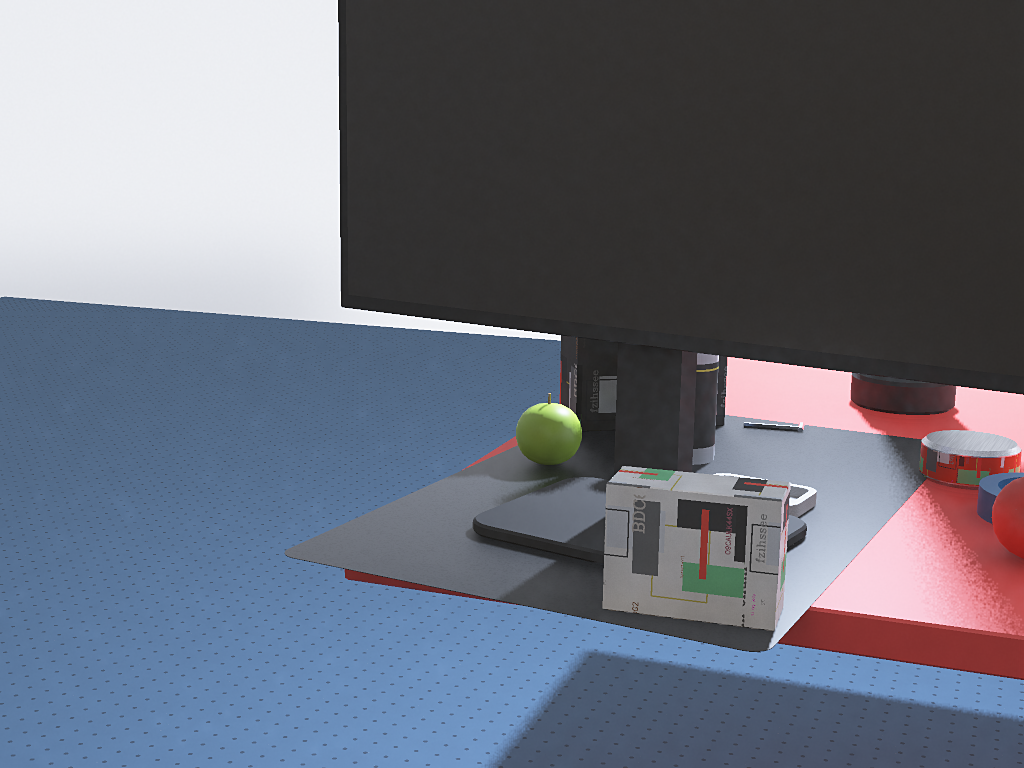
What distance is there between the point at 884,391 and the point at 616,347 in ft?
1.050

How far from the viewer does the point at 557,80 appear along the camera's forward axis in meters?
1.044

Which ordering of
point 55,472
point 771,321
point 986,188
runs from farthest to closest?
1. point 55,472
2. point 771,321
3. point 986,188

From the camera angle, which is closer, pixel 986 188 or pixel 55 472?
pixel 986 188

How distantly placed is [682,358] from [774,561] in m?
0.215

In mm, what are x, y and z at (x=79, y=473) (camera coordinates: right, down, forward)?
(-1177, 244, 3779)

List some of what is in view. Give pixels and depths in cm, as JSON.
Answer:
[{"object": "monitor", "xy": [690, 195], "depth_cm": 99.7}, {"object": "hex key", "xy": [775, 427], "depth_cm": 140.9}]

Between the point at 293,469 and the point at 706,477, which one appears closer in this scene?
the point at 706,477

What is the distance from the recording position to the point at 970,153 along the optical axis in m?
0.882

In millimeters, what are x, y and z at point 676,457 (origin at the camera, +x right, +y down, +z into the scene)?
(124, 56, 1050)

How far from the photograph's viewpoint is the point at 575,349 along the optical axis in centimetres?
138.0

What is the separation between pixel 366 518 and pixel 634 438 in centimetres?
22.0

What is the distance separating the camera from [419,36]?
3.641ft

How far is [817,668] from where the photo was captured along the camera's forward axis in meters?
2.562

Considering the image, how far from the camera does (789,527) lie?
1057 mm

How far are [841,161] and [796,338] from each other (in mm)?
125

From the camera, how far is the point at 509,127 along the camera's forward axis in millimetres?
1075

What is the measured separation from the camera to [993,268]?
885 millimetres
